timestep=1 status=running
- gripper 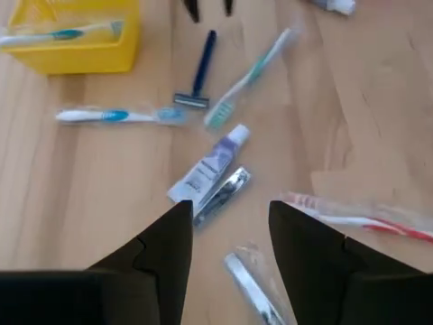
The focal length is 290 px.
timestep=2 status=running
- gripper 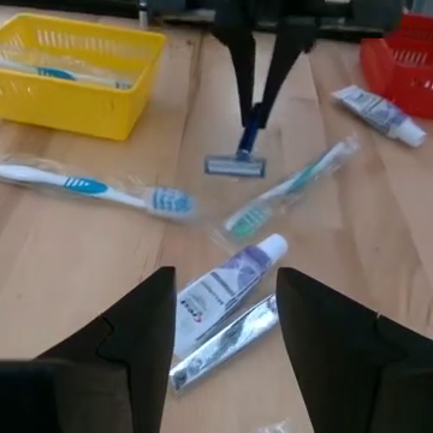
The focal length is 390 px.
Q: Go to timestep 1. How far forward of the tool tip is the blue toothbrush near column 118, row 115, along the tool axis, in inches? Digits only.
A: 9.0
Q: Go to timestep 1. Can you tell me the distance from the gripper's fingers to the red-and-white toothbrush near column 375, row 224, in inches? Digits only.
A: 8.0
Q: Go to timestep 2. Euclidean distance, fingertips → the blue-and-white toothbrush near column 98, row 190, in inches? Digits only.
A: 7.8
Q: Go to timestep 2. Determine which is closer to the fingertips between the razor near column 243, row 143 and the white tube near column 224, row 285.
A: white tube
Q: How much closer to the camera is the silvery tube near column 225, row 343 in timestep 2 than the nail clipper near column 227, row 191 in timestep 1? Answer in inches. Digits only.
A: 2.5
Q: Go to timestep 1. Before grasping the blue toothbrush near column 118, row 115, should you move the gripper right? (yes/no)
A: No.
